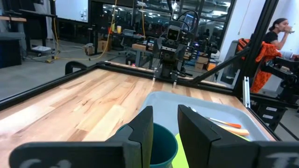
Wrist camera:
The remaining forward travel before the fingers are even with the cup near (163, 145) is 8.2 centimeters.
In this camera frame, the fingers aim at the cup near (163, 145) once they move down.
